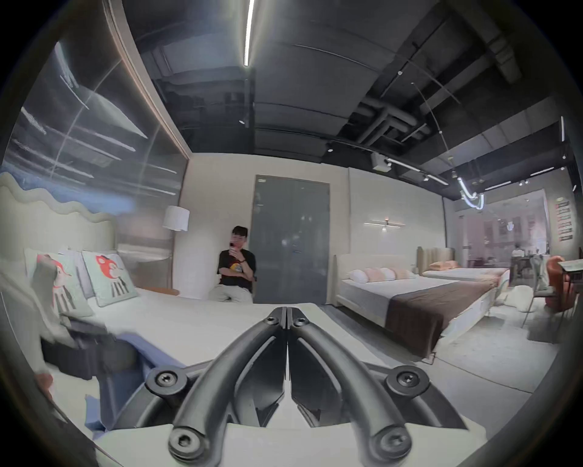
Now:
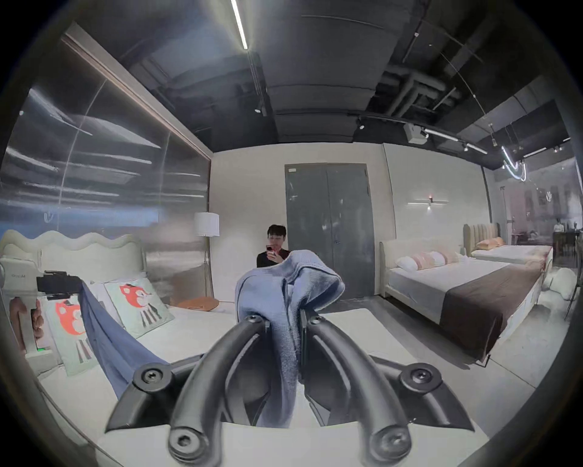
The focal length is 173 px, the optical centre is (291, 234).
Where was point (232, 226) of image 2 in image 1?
[198, 224]
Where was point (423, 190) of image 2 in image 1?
[380, 212]
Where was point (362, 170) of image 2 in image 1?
[326, 189]
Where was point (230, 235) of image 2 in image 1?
[196, 233]
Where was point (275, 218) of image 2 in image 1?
[240, 221]
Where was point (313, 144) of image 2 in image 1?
[284, 160]
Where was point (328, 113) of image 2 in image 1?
[302, 134]
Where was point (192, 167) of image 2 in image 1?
[171, 163]
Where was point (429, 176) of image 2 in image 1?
[387, 201]
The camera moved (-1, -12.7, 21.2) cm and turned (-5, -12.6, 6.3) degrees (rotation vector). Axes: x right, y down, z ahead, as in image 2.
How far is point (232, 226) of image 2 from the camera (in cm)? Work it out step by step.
Match in image 1: (198, 224)
Lens distortion: too large to triangulate
Estimated depth ≈ 277.5 cm
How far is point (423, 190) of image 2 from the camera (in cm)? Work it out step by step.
Match in image 1: (380, 212)
Lens distortion: too large to triangulate
Estimated depth ≈ 265.1 cm
